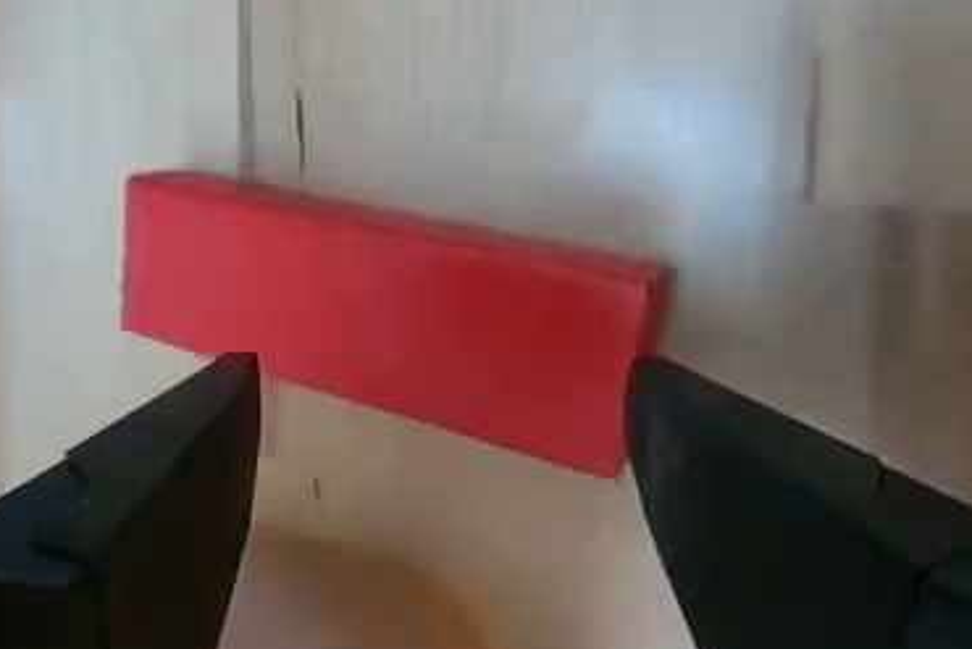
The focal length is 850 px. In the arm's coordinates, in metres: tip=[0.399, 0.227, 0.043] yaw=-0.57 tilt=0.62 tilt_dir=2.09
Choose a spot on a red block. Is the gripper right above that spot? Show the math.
Red block: pixel (390, 313)
Going straight down, the gripper lands at: (495, 371)
Gap right in the image ~ -0.017 m
Gap up in the image ~ 0.007 m
Image right, in the arm's axes = (cos(yaw), sin(yaw)) = (cos(-0.57), sin(-0.57)) = (0.842, -0.540)
Image up, in the arm's axes = (-sin(yaw), cos(yaw)) = (0.540, 0.842)
Move = gap right * image right + gap up * image up = -0.017 * (0.842, -0.540) + 0.007 * (0.540, 0.842) = (-0.011, 0.015) m
New position = tip + move = (0.399, 0.227) + (-0.011, 0.015) = (0.388, 0.242) m
Length of the move = sqrt((-0.011)**2 + 0.015**2) = 0.019 m
Lined up (within 0.02 m)? 0.019 < 0.02, so yes
